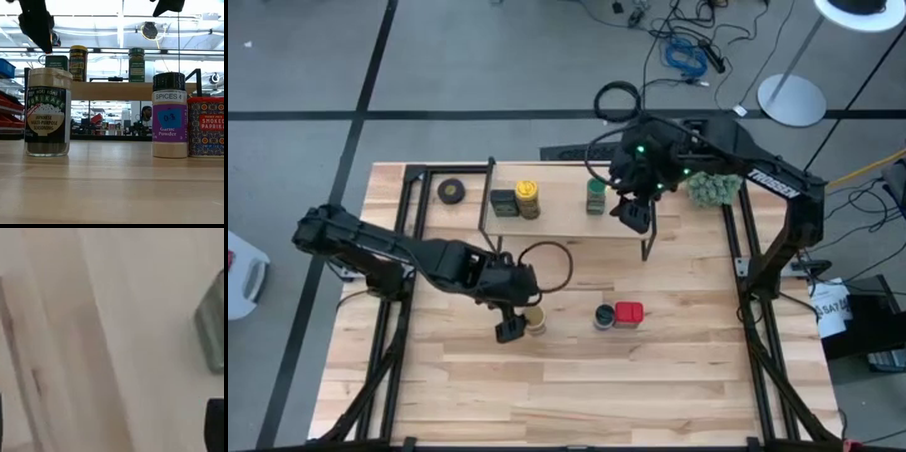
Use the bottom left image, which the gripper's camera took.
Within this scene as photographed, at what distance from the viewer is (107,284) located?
299mm

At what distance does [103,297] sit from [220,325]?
0.295ft

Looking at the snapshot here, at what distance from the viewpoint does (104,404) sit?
431 mm

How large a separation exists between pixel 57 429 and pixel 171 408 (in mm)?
173

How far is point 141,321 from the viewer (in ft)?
0.965

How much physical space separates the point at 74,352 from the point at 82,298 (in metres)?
0.054

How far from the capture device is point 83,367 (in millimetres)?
438

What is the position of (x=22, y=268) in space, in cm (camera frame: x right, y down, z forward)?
(-9.1, -7.2, 45.8)

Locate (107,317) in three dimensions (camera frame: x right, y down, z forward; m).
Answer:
(-0.004, -0.014, 0.295)

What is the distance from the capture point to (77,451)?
423 millimetres

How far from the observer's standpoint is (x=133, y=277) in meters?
0.300

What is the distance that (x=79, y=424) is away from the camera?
428 millimetres

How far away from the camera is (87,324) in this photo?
44.5 cm

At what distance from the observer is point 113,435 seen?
0.426m

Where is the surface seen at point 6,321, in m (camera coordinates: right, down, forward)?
(-0.105, -0.018, 0.448)

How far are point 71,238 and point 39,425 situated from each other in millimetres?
187
